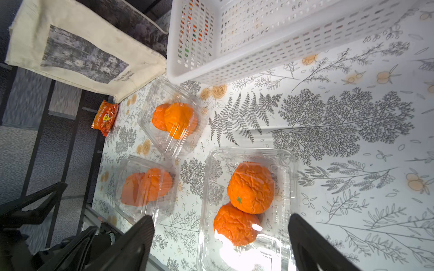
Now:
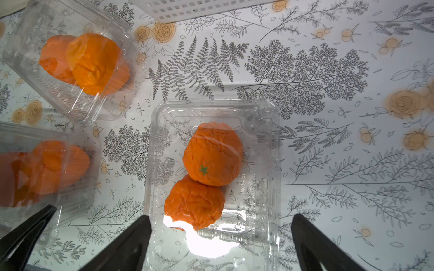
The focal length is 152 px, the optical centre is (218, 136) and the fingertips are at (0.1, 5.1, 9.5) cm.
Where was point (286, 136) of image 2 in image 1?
[318, 176]
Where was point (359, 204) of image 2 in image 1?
[411, 260]
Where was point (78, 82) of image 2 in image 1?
[169, 132]
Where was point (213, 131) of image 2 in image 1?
[246, 171]
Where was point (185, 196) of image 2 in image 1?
[226, 217]
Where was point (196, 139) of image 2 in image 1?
[234, 176]
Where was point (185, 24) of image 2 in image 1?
[233, 83]
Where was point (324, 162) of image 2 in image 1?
[361, 206]
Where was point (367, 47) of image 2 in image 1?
[411, 87]
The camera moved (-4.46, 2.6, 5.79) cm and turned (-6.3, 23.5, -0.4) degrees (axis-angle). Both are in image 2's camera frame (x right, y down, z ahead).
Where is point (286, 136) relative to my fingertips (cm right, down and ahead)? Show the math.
Same point in image 1: (318, 176)
Lens distortion: small
Corrected for the turn = (318, 176) rotated by (6.3, -23.5, 0.4) degrees = (243, 154)
Disparity in x = 243 − 286 = -43 px
Pixels from centre = 243 − 218 = 25 px
Depth = (focal length × move right − pixels from centre × move ahead) / disparity = (152 × (-4.46) − 25 × 5.79) / (-43) = (-677.92 − 144.75) / (-43) = -822.67 / (-43) = 19.1 cm
Right of the camera = (x − centre x) × depth / focal length = (286 − 218) × 19.1 / 152 = 8.5 cm
Down from the camera = (y − centre y) × depth / focal length = (136 − 136) × 19.1 / 152 = 0.0 cm
Offset = (right, down, depth) − fingertips = (8.5, 0.0, 19.1) − (0.1, 5.1, 9.5) = (8.4, -5.1, 9.6) cm
Between the fingers? no
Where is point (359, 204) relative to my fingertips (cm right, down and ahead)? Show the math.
Same point in image 1: (411, 260)
Lens distortion: small
Corrected for the turn = (411, 260) rotated by (6.3, -23.5, 0.4) degrees = (293, 205)
Disparity in x = 293 − 359 = -66 px
Pixels from centre = 293 − 218 = 75 px
Depth = (focal length × move right − pixels from centre × move ahead) / disparity = (152 × (-4.46) − 75 × 5.79) / (-66) = (-677.92 − 434.25) / (-66) = -1112.17 / (-66) = 16.9 cm
Right of the camera ≈ 15.7 cm
Down from the camera ≈ 7.0 cm
Offset = (right, down, depth) − fingertips = (15.7, 7.0, 16.9) − (0.1, 5.1, 9.5) = (15.6, 1.9, 7.4) cm
Between the fingers? no
